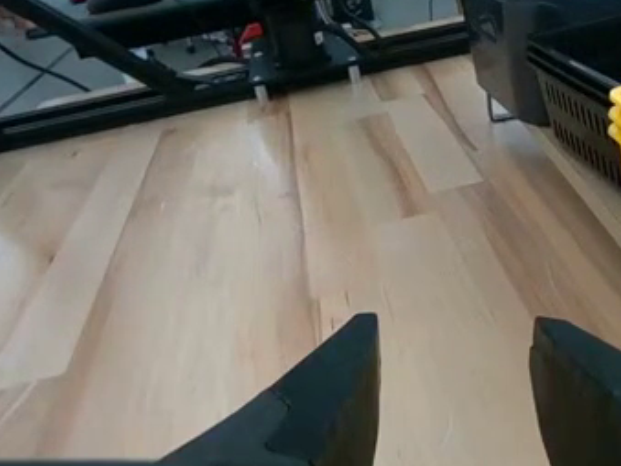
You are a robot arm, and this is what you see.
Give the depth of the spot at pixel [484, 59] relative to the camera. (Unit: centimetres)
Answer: 42.3 cm
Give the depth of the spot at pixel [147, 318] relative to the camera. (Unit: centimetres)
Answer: 37.1 cm
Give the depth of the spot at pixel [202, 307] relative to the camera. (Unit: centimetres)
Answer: 36.8 cm
